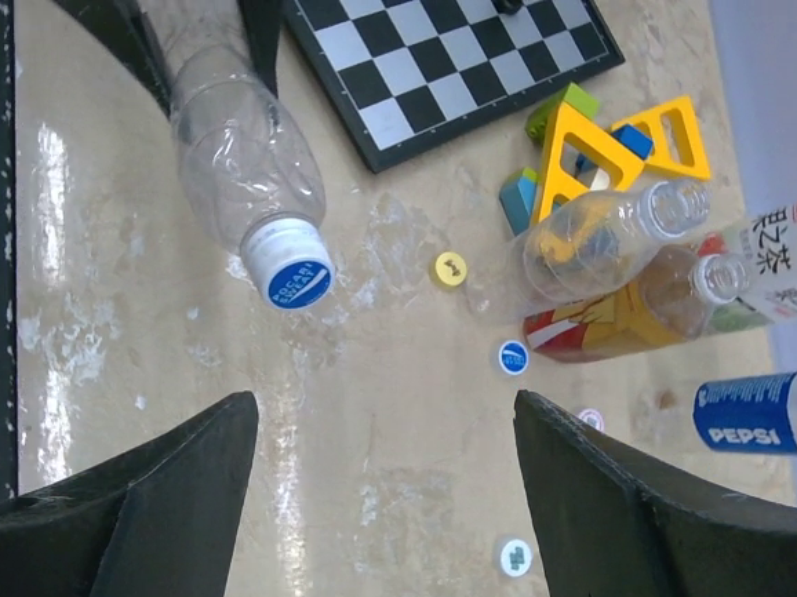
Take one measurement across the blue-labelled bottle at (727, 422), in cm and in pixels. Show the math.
Real size: about 5.7 cm
Opposite edges: (727, 379), (727, 451)
Size in pixels = 451 - 379 = 72 px
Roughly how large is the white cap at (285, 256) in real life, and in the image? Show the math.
Real size: about 3.3 cm
Opposite edges: (269, 223), (309, 303)
Size in pixels = sqrt((309 - 269)^2 + (303 - 223)^2) = 89 px
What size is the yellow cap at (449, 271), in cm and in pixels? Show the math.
Real size: about 2.9 cm
Opposite edges: (449, 253), (449, 287)
Size in pixels = 287 - 253 = 34 px
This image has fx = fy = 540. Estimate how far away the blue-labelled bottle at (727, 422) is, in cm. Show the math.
Distance = focal length * real size / size in pixels = 540 * 5.7 / 72 = 42.8 cm
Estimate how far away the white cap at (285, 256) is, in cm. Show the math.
Distance = focal length * real size / size in pixels = 540 * 3.3 / 89 = 20.0 cm
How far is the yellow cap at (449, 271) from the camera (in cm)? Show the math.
Distance = focal length * real size / size in pixels = 540 * 2.9 / 34 = 46.1 cm
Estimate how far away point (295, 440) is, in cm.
39.6
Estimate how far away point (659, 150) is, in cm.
55.1
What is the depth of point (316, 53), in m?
0.424
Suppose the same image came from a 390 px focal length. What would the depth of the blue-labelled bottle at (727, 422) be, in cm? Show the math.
Distance = focal length * real size / size in pixels = 390 * 5.7 / 72 = 30.9 cm
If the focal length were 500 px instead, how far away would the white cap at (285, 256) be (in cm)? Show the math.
Distance = focal length * real size / size in pixels = 500 * 3.3 / 89 = 18.5 cm
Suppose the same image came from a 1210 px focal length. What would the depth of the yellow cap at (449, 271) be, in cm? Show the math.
Distance = focal length * real size / size in pixels = 1210 * 2.9 / 34 = 103.2 cm
